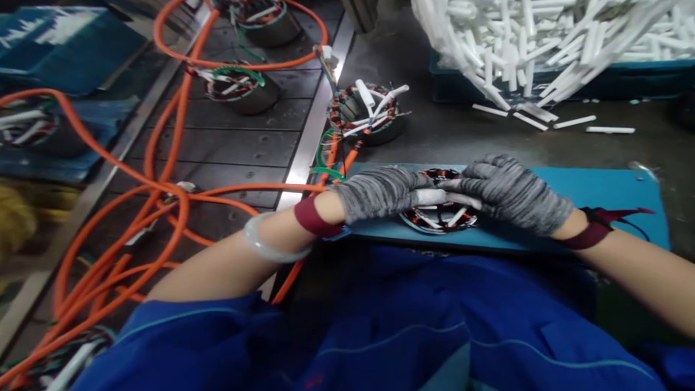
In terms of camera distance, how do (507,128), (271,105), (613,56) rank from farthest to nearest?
1. (271,105)
2. (507,128)
3. (613,56)

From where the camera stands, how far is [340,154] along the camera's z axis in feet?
1.385

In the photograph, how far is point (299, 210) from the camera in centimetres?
22.4

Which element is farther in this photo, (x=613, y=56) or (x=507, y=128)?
(x=507, y=128)

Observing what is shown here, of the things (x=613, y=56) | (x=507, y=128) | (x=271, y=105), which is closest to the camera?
(x=613, y=56)

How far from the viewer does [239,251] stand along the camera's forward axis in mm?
257

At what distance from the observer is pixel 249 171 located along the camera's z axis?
0.516 meters

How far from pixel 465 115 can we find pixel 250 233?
0.382 m

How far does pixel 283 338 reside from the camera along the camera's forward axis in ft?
1.042

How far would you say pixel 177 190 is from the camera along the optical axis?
507 millimetres

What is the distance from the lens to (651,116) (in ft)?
0.811

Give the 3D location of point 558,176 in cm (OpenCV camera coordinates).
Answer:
(31.1, -3.4, 28.0)

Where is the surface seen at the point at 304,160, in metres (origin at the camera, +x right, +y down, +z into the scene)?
(-0.077, -0.088, 0.458)

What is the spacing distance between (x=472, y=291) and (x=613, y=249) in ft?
0.573

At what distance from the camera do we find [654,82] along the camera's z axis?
0.223 metres

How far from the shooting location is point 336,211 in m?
0.216

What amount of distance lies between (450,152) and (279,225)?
0.281 m

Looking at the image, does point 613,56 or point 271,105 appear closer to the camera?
point 613,56

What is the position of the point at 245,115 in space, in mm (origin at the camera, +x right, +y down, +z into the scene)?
(-216, -235, 552)

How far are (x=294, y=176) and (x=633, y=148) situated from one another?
1.850ft

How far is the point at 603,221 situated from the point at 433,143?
260 millimetres

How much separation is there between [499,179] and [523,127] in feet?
0.710
